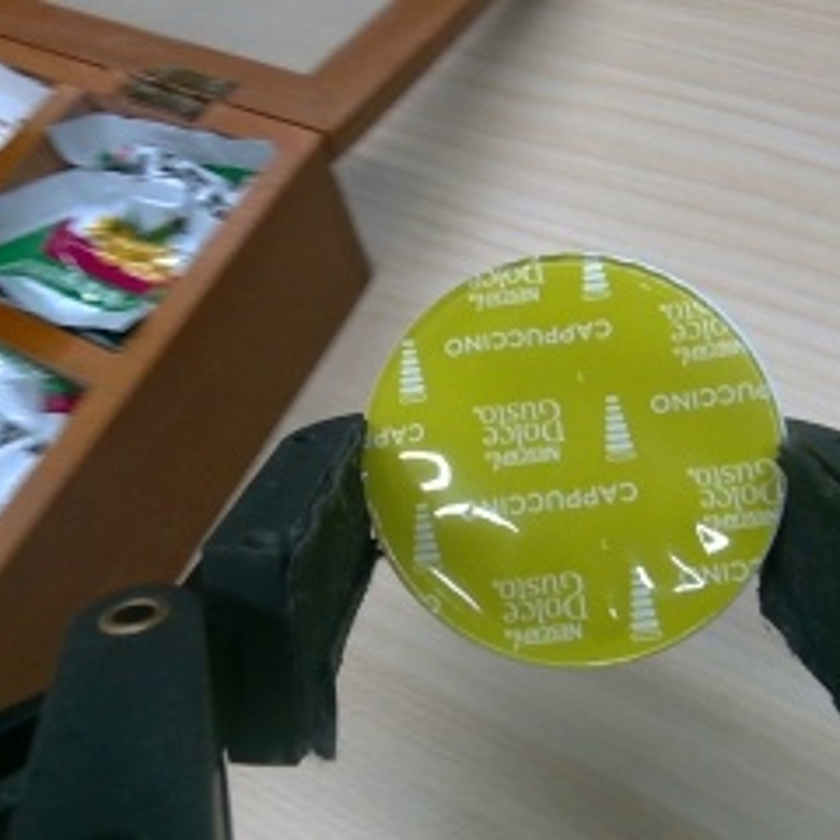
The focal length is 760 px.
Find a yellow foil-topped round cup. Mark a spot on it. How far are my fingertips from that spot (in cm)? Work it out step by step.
Where the fingertips would meet: at (555, 463), depth ~ 11.2 cm
Yellow foil-topped round cup: at (575, 481), depth ~ 8.9 cm
Forward = object depth - fingertip depth = 8.9 - 11.2 = -2.3 cm
Right of the fingertips ~ 0.1 cm
Down from the fingertips ~ 0.1 cm
Straight-line distance = sqrt(forward**2 + right**2 + down**2) = sqrt((-2.3)**2 + 0.1**2 + 0.1**2) = 2.3 cm
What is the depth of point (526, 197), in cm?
21.7
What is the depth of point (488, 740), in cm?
15.4
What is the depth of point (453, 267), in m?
0.21
